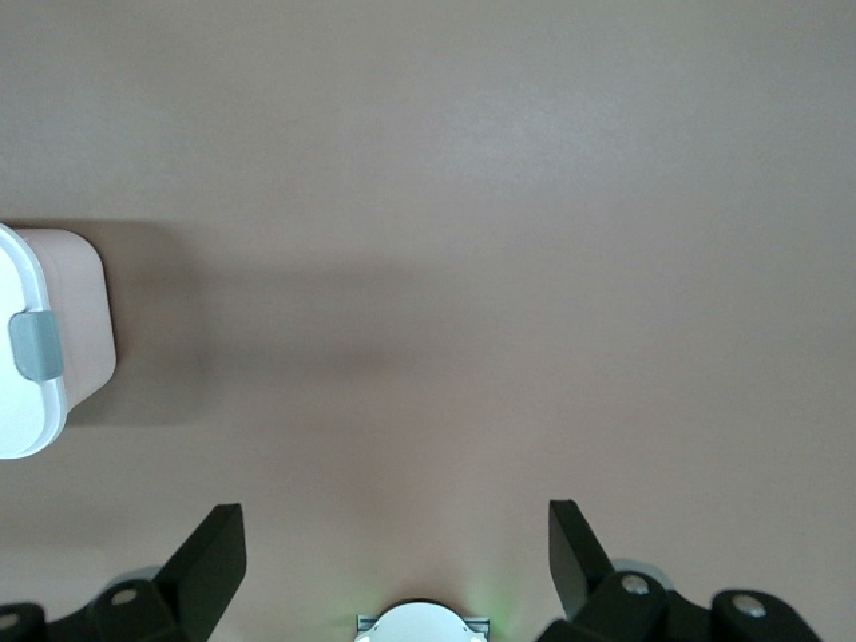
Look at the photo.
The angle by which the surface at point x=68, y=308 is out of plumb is 12°.
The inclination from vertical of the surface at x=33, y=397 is 87°.
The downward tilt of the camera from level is 76°.
